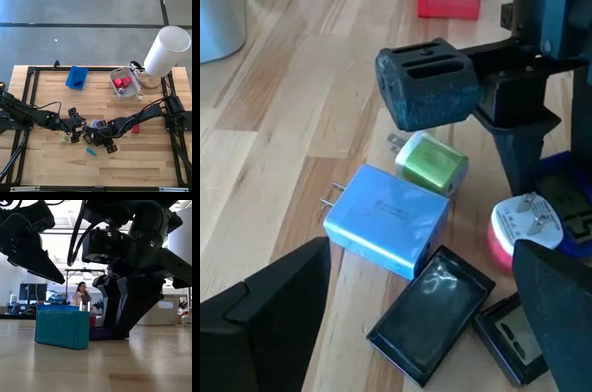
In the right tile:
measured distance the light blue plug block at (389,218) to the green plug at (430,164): 0.04 meters
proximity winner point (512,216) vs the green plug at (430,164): point (512,216)
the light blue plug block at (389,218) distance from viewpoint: 0.19 meters
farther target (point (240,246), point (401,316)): point (240,246)
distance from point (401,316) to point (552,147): 0.15 meters
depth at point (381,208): 0.19 meters
